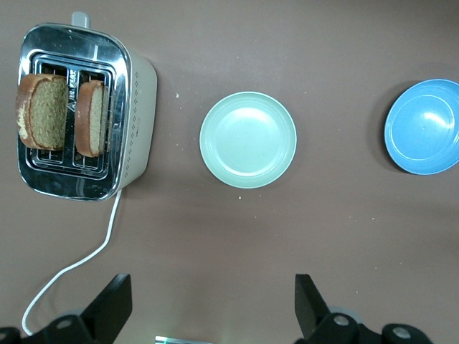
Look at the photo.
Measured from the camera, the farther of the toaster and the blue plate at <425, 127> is the blue plate.
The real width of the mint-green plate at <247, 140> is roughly 201 mm.
